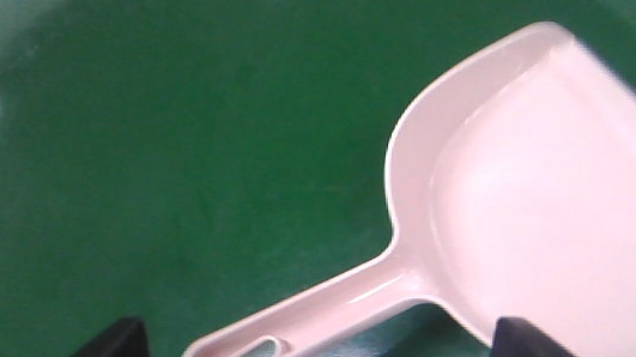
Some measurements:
Relative to the gripper, is the handle on the left? Return a boolean.
=> false
Determine the axial distance between the fingertips and the handle.
=> 6.0in
